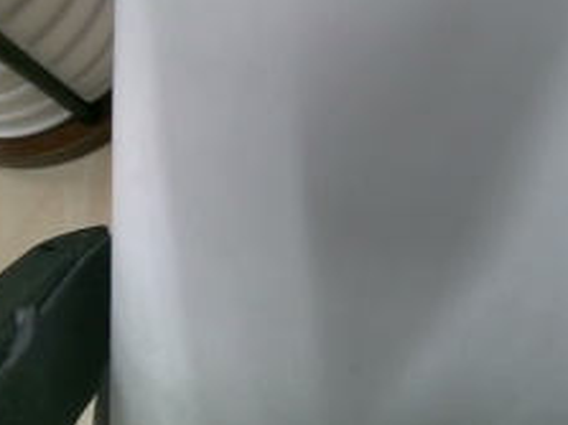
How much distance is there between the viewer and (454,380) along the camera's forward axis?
0.056 meters

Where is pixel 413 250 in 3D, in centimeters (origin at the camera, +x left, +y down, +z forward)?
(-1.3, 0.4, 5.3)

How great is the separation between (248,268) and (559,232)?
0.030 meters

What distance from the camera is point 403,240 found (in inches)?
2.07

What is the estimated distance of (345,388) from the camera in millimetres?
57

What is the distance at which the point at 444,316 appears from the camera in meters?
0.055

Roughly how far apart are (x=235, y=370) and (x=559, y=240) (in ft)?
0.115

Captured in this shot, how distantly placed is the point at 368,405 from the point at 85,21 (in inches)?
6.19

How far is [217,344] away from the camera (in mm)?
58

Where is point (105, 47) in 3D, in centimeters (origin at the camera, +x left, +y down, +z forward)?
(6.0, -5.6, 18.9)

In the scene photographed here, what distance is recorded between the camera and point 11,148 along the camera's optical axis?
20.2 cm

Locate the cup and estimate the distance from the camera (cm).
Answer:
(447, 227), 5.2 cm

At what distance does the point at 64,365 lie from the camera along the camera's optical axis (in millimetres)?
74

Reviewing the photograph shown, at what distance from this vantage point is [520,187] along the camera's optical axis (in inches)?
1.98
